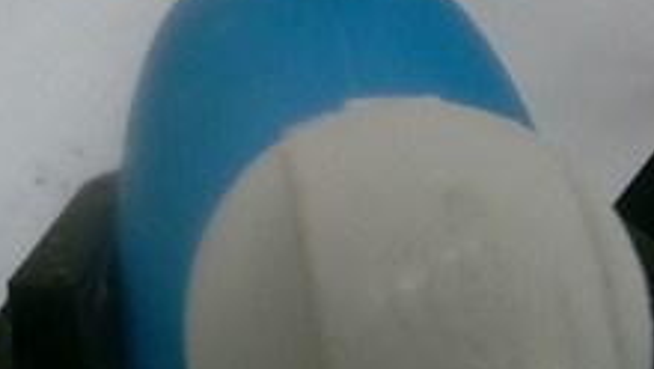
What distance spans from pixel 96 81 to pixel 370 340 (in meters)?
0.403

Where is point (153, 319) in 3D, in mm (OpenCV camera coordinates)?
(-21, 16, 75)

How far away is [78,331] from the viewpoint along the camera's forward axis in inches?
2.83

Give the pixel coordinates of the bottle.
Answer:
[286, 63]

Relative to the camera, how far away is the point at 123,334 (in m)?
0.081

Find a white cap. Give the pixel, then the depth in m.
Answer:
(420, 305), 0.056 m

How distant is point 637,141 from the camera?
450 mm

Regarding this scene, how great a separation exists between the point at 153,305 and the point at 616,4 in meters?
0.462

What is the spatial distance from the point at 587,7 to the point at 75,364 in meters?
0.457

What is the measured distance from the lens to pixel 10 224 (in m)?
0.401

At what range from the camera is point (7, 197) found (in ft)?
1.321

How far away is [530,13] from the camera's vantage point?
0.452m

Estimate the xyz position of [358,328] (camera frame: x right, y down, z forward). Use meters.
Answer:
(0.002, 0.012, 0.055)

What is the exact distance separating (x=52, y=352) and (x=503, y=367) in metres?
0.050

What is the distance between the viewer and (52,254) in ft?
0.253

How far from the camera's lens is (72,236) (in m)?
0.081
